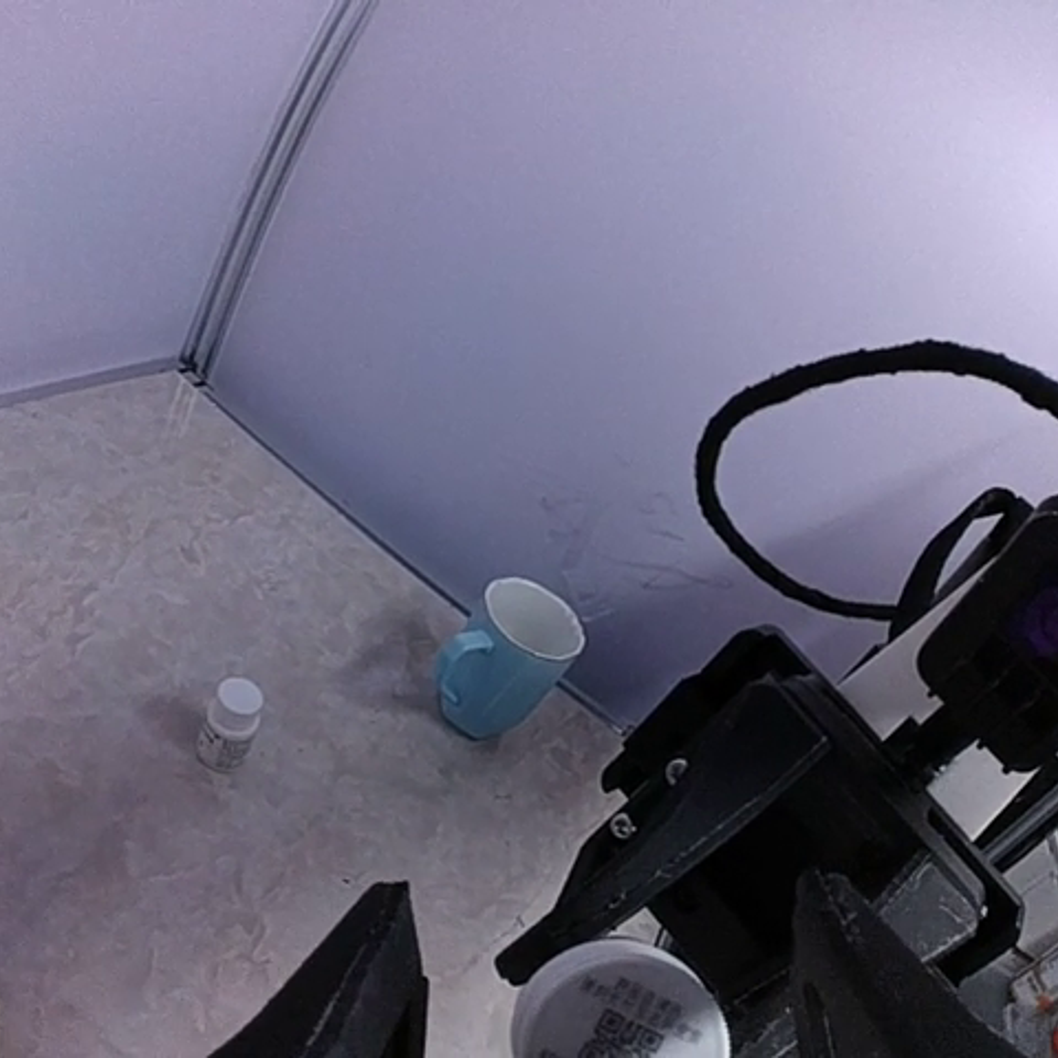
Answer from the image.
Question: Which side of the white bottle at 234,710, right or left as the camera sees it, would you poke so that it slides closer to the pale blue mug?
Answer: Left.

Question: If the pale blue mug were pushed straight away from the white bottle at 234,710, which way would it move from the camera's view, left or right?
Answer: Right.

